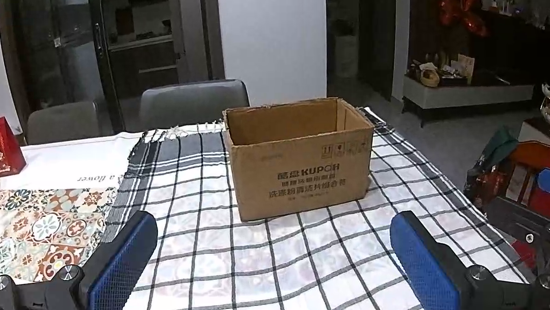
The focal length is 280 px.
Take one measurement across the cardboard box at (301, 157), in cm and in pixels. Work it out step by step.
True size ≈ 20.4 cm
Opposite edges: (295, 103), (308, 209)
Size in the image = √((308 − 295)² + (209 − 103)²) = 107 px
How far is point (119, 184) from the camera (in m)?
0.578
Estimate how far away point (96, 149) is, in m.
0.739
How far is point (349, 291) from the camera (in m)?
0.330
